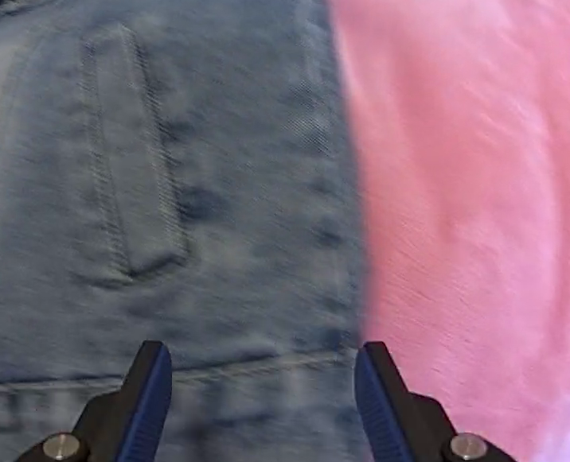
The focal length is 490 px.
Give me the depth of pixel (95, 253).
around 16.3 centimetres
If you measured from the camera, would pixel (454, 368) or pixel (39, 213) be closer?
pixel (454, 368)
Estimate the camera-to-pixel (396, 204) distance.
around 16.6 centimetres
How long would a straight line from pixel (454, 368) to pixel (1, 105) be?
around 21.8 centimetres
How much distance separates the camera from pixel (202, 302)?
around 15.3 centimetres
